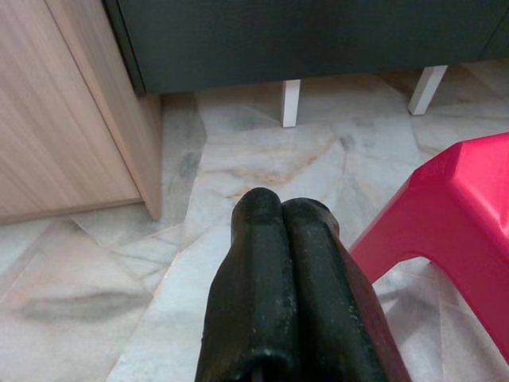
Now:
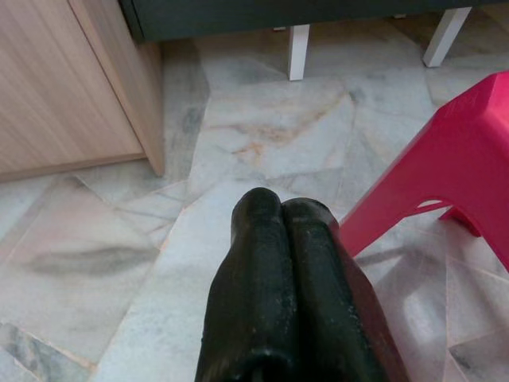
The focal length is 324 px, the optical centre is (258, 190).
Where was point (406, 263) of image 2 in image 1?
[400, 308]
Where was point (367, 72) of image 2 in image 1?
[356, 120]
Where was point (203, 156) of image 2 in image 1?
[198, 200]
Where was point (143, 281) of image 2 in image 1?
[135, 328]
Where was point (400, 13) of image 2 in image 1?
[383, 69]
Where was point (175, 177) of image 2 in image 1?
[171, 221]
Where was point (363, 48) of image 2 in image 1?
[352, 98]
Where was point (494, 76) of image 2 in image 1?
[460, 143]
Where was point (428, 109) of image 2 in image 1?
[415, 154]
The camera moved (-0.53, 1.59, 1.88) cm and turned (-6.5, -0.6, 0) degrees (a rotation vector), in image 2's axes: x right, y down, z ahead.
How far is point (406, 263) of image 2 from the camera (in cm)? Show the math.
In image 1: (400, 308)
Lens distortion: small
With the camera's turn undone = (400, 308) rotated by (6.5, 0.6, 0) degrees = (399, 268)
Shift in x = 399 - 406 = -7 px, too small to triangulate
Depth by eye ≈ 60.5 cm
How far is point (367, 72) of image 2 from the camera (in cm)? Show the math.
In image 1: (356, 120)
Lens distortion: small
With the camera's turn undone = (356, 120) rotated by (6.5, 0.6, 0) degrees = (363, 80)
Shift in y = 80 - 72 = 8 px, too small to triangulate
Depth by eye ≈ 88.6 cm
